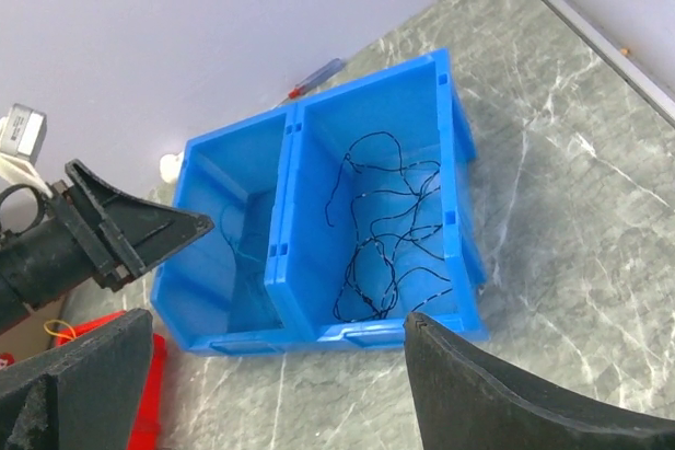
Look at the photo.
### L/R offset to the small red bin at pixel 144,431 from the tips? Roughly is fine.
16 cm left.

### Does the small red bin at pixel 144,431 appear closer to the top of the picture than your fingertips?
No.

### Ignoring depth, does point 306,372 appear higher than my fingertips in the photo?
No.

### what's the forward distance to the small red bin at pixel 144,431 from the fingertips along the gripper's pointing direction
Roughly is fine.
Roughly 11 cm.

